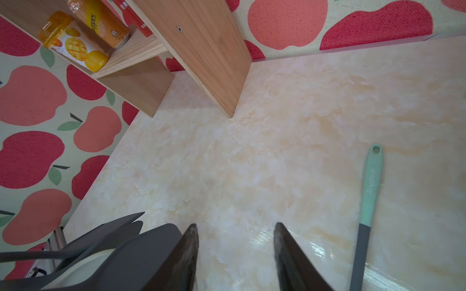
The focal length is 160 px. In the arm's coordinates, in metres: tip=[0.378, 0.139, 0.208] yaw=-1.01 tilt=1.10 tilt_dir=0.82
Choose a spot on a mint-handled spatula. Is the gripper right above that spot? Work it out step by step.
Mint-handled spatula: at (374, 160)
Where the gripper would land: (295, 246)
Error right in the image: about 0.132 m
Error up in the image: about 0.097 m
Image right, in the arm's axes = (cos(yaw), sin(yaw)) = (cos(-1.01), sin(-1.01)) = (0.532, -0.847)
Image up, in the arm's axes = (-sin(yaw), cos(yaw)) = (0.847, 0.532)
Move = error right * image right + error up * image up = 0.132 * (0.532, -0.847) + 0.097 * (0.847, 0.532) = (0.152, -0.060) m
Goal = tip + move = (0.378, 0.139) + (0.152, -0.060) = (0.530, 0.079) m
Distance to move = sqrt(0.152^2 + (-0.060)^2) = 0.163 m
Lined up (within 0.02 m)? 0.163 >= 0.02, so no
